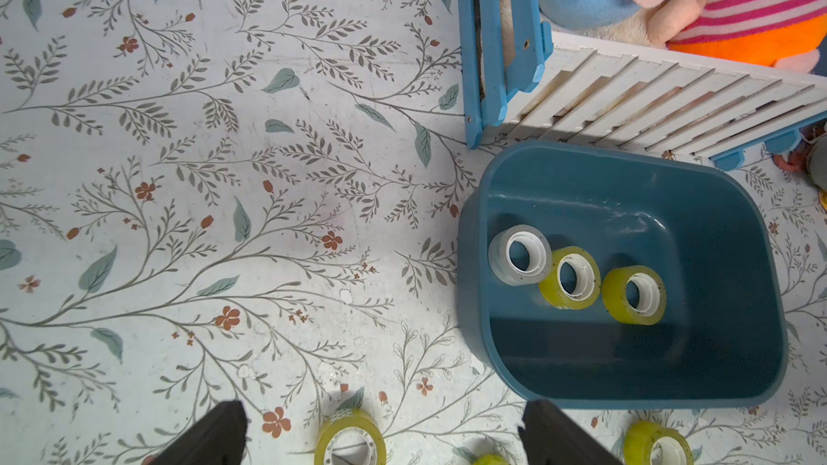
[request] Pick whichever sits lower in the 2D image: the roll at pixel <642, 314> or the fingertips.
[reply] The fingertips.
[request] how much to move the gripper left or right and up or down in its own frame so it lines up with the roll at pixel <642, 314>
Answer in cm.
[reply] Right 21.5 cm; down 8.4 cm.
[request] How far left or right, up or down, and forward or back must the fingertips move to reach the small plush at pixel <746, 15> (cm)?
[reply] Right 26.9 cm; up 12.5 cm; forward 21.9 cm.
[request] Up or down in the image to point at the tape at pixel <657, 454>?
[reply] Down.
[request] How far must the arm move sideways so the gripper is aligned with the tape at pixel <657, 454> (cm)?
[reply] Right 22.4 cm.
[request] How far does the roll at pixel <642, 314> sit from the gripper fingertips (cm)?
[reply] About 27.4 cm.
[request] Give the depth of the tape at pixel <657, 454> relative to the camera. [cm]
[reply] About 26.0 cm.
